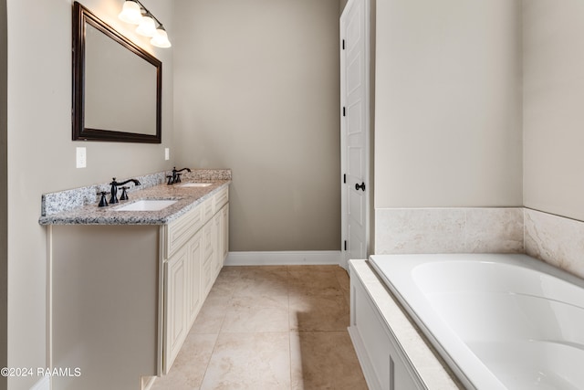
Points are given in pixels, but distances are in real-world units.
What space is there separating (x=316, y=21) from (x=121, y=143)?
2.34m

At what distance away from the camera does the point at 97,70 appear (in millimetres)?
2018

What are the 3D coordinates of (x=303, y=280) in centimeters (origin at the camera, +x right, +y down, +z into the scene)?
(11, 80, 315)

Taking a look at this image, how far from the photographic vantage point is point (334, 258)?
3.62m

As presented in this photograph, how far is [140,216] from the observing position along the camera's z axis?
1.60m

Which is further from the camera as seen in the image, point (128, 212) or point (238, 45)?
point (238, 45)

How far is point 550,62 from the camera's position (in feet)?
5.71

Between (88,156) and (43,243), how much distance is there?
597 mm

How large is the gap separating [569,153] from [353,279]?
4.14 ft

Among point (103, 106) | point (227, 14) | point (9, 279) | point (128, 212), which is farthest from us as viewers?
point (227, 14)

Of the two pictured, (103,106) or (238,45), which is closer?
(103,106)

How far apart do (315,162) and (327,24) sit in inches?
56.6

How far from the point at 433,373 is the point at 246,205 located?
9.04 ft

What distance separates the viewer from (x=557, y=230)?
1.72 meters

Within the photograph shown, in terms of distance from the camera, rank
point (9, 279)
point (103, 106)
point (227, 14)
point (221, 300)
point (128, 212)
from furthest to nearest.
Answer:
1. point (227, 14)
2. point (221, 300)
3. point (103, 106)
4. point (128, 212)
5. point (9, 279)

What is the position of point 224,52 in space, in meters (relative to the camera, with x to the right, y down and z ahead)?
(-0.69, -1.47, 3.49)

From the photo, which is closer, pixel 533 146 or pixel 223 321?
pixel 533 146

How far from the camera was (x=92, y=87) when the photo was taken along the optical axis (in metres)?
1.96

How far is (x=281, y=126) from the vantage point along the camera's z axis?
3.55 metres

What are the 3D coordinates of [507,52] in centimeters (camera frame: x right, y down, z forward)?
(125, -83, 196)

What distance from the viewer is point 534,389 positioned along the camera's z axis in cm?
136

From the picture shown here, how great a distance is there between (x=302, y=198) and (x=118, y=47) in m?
2.12

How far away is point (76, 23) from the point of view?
5.90ft
